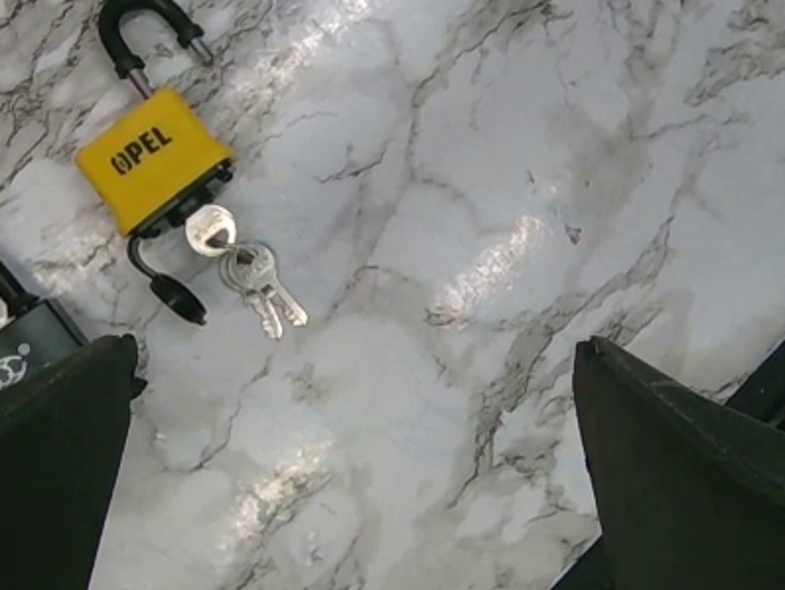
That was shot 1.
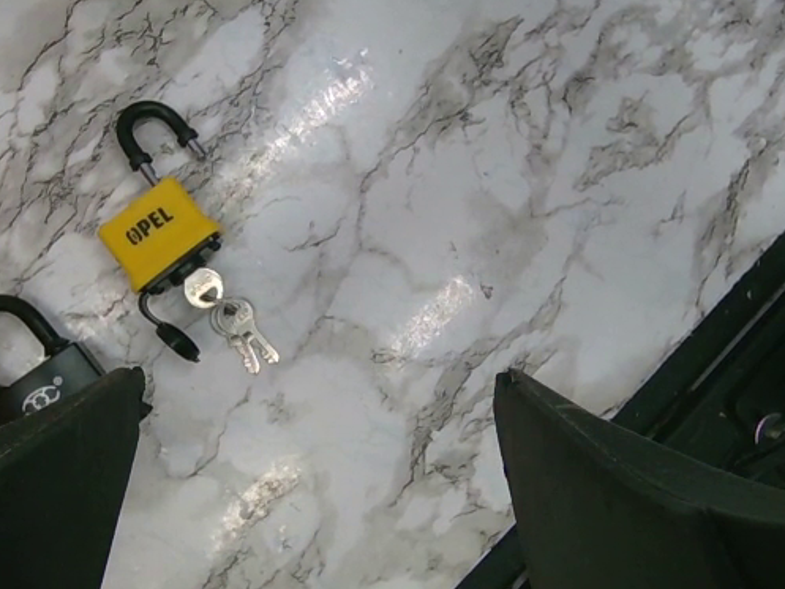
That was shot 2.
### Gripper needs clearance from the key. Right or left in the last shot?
right

